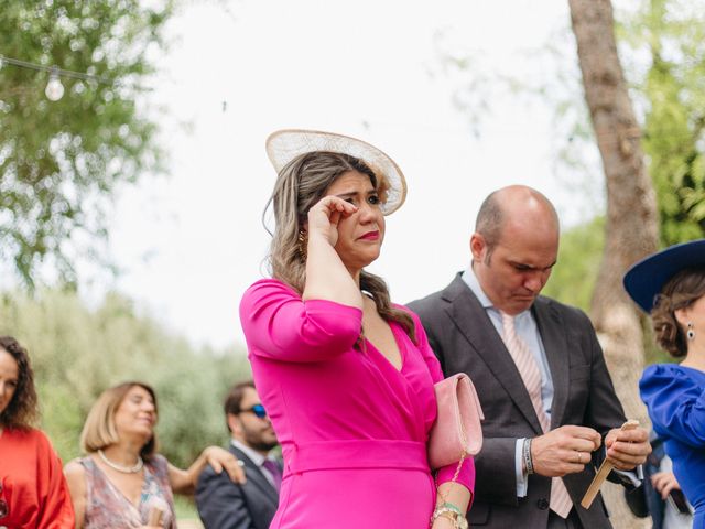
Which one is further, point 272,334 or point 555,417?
point 555,417

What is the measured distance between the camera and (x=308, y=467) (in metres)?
2.83

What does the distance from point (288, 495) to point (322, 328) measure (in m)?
0.50

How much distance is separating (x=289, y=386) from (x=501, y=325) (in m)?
1.60

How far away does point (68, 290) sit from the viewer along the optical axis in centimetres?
902

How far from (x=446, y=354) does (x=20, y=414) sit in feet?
7.16

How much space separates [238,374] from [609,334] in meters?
17.9

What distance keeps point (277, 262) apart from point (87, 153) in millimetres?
6112

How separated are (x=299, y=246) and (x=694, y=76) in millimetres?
10123

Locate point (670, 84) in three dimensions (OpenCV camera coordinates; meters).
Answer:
(3.71, -2.10, 12.37)

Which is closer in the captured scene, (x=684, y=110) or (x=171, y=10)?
(x=171, y=10)

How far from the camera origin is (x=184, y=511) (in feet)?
70.9

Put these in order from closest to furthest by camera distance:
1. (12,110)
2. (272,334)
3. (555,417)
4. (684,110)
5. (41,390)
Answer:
(272,334)
(555,417)
(12,110)
(684,110)
(41,390)

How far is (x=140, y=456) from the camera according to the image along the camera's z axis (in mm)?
6172

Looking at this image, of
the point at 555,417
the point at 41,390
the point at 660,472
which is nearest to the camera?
the point at 555,417

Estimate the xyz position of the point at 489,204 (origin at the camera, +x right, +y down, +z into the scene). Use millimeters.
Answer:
(572, -250, 4418)

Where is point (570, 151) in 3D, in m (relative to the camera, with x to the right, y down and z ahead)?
(2.79, -1.45, 13.59)

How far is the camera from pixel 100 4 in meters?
7.74

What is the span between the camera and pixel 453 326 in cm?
420

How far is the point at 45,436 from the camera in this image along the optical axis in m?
5.12

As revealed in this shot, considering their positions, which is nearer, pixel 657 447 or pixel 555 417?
pixel 555 417

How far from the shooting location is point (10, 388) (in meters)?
5.04

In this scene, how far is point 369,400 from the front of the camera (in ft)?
9.40
